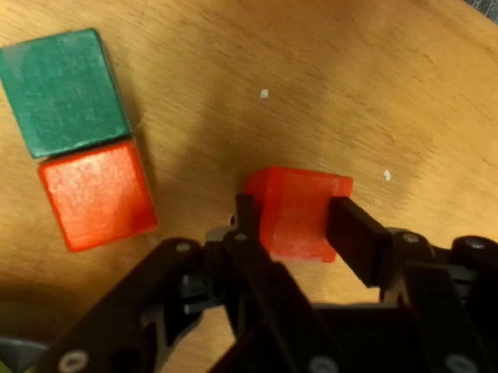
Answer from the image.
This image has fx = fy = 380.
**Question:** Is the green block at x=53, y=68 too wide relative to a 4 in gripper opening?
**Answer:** Nope.

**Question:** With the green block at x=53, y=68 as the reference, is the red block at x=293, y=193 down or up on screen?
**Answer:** Down.

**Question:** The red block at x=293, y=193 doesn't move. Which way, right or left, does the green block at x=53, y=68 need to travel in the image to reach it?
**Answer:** Right.

